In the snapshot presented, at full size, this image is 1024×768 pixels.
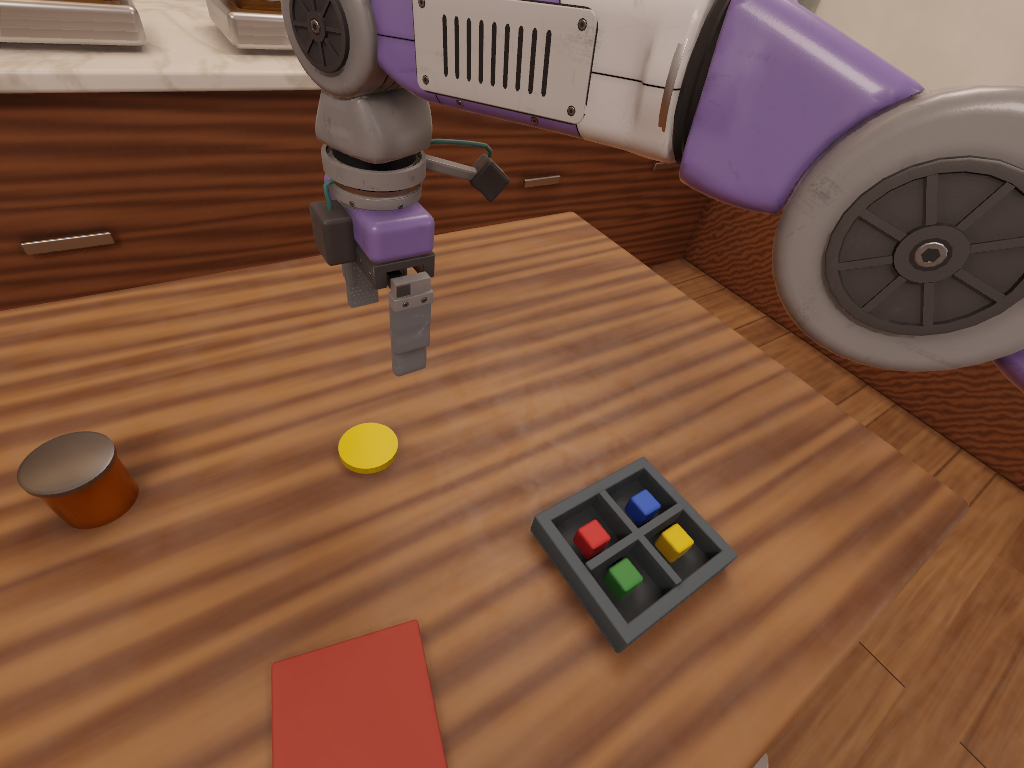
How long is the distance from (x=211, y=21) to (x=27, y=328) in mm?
1160

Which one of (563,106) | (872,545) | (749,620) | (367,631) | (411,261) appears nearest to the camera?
(563,106)

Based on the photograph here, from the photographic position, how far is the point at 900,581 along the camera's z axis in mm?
489

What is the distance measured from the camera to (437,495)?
1.575ft

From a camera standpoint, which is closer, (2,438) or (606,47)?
(606,47)

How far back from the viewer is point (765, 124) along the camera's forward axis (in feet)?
0.575

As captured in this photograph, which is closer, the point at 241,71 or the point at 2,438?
the point at 2,438

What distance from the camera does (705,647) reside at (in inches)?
16.29

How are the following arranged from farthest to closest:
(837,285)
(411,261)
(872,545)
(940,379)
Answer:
(940,379)
(872,545)
(411,261)
(837,285)

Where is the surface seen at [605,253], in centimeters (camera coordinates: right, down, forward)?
(17.4, -24.3, 88.7)

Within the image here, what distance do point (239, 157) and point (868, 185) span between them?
1.355 meters

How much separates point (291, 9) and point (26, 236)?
1220mm

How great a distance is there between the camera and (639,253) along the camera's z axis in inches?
93.38

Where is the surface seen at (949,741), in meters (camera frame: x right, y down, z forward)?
(1.032, 0.843, 1.122)

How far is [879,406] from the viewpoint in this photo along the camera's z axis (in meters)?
1.974

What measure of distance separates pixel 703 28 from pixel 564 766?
0.439m

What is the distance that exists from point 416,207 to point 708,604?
0.427 m

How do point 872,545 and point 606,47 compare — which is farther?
point 872,545

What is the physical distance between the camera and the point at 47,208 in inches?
40.18

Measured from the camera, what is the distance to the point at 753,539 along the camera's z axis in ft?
1.633

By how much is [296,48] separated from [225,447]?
14.64 inches

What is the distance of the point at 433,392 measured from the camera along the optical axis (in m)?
0.578

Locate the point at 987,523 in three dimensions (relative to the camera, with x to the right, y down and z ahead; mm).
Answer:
(1611, 473, 1613)
